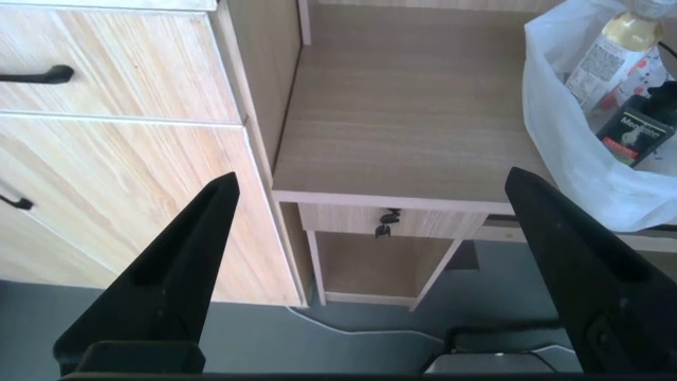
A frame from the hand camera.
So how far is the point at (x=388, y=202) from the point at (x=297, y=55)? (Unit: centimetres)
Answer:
Approximately 33.3 centimeters
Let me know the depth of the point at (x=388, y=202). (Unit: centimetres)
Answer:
Approximately 47.9 centimeters
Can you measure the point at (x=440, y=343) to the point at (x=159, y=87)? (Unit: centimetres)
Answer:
Approximately 99.3 centimeters
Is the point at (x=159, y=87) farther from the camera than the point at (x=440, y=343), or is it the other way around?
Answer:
The point at (x=440, y=343)
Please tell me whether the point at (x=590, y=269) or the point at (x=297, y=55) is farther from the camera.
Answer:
The point at (x=297, y=55)
